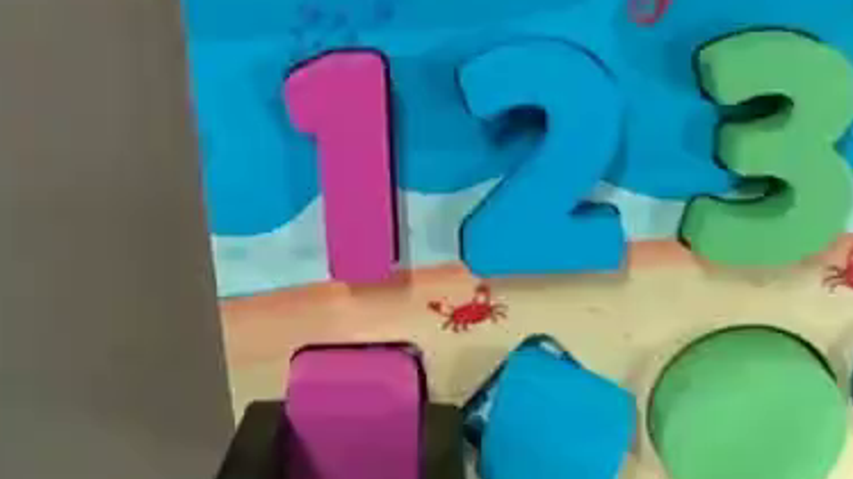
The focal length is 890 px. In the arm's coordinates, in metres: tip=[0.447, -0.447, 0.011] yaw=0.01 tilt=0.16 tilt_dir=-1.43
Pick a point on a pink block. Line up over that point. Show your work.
Pink block: at (356, 400)
Going straight down, the gripper lands at: (356, 450)
Gap right in the picture ≈ 0.000 m
Gap up in the picture ≈ 0.012 m
Picture right, in the arm's axes = (cos(yaw), sin(yaw)) = (cos(0.01), sin(0.01)) = (1.000, 0.010)
Picture up, in the arm's axes = (-sin(yaw), cos(yaw)) = (-0.010, 1.000)
Move = gap right × picture right + gap up × picture up = 0.000 × (1.000, 0.010) + 0.012 × (-0.010, 1.000) = (0.000, 0.012) m
New position = tip + move = (0.447, -0.447) + (0.000, 0.012) = (0.447, -0.435) m
Distance to move = √(0.000² + 0.012²) = 0.012 m
Already lined up (within 0.02 m)? 0.012 < 0.02, so yes
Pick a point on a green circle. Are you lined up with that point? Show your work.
Green circle: at (746, 411)
Going straight down, the gripper lands at: (356, 450)
Gap right in the picture ≈ 0.071 m
Gap up in the picture ≈ 0.004 m
Picture right, in the arm's axes = (cos(yaw), sin(yaw)) = (cos(0.01), sin(0.01)) = (1.000, 0.010)
Picture up, in the arm's axes = (-sin(yaw), cos(yaw)) = (-0.010, 1.000)
Move = gap right × picture right + gap up × picture up = 0.071 × (1.000, 0.010) + 0.004 × (-0.010, 1.000) = (0.071, 0.005) m
New position = tip + move = (0.447, -0.447) + (0.071, 0.005) = (0.518, -0.442) m
Distance to move = √(0.071² + 0.005²) = 0.071 m
Lined up (within 0.02 m)? 0.071 ≥ 0.02, so no
